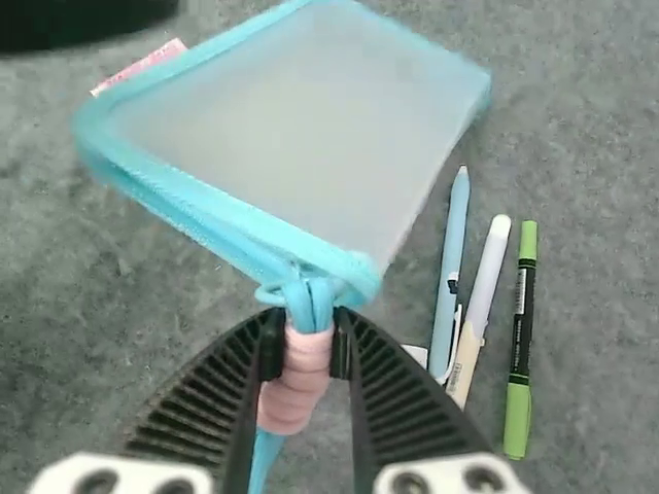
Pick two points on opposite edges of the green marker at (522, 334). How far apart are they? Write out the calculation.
Real span ≈ 13.9 cm
Edge pixels: (514, 459), (531, 220)
Span in pixels = sqrt((531 - 514)^2 + (459 - 220)^2) = 240 px
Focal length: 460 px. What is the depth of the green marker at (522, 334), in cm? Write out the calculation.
Distance = focal length * real span / span in pixels = 460 * 13.9 / 240 = 26.6 cm
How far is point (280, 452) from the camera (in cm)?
25.2
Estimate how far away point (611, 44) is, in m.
0.329
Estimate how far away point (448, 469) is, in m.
0.075
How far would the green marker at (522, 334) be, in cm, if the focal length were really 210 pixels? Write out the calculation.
Distance = focal length * real span / span in pixels = 210 * 13.9 / 240 = 12.2 cm
